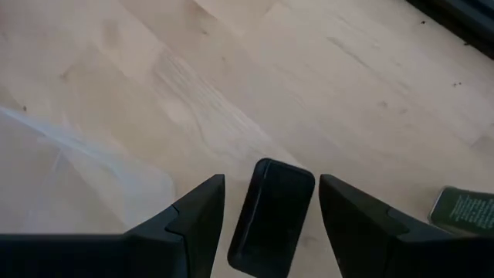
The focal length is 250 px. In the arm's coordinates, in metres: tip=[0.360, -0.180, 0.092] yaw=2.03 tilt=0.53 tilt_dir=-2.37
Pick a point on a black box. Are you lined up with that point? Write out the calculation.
Black box: pixel (269, 216)
Where the gripper would land: (282, 178)
Error right in the picture ~ -0.002 m
Error up in the picture ~ -0.018 m
Picture right, in the arm's axes = (cos(yaw), sin(yaw)) = (cos(2.03), sin(2.03)) = (-0.443, 0.896)
Picture up, in the arm's axes = (-sin(yaw), cos(yaw)) = (-0.896, -0.443)
Move = error right * picture right + error up * picture up = -0.002 * (-0.443, 0.896) + (-0.018) * (-0.896, -0.443) = (0.017, 0.006) m
Target = tip + move = (0.360, -0.180) + (0.017, 0.006) = (0.377, -0.174) m
Distance to move = sqrt(0.017**2 + 0.006**2) = 0.018 m
Lined up (within 0.02 m)? 0.018 < 0.02, so yes
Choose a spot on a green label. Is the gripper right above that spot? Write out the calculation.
Green label: pixel (463, 208)
Where the gripper would land: (282, 178)
Error right in the picture ~ 0.114 m
Error up in the picture ~ -0.018 m
Picture right, in the arm's axes = (cos(yaw), sin(yaw)) = (cos(2.03), sin(2.03)) = (-0.443, 0.896)
Picture up, in the arm's axes = (-sin(yaw), cos(yaw)) = (-0.896, -0.443)
Move = error right * picture right + error up * picture up = 0.114 * (-0.443, 0.896) + (-0.018) * (-0.896, -0.443) = (-0.034, 0.110) m
Target = tip + move = (0.360, -0.180) + (-0.034, 0.110) = (0.326, -0.070) m
Distance to move = sqrt((-0.034)**2 + 0.110**2) = 0.115 m
Lined up (within 0.02 m)? 0.115 >= 0.02, so no
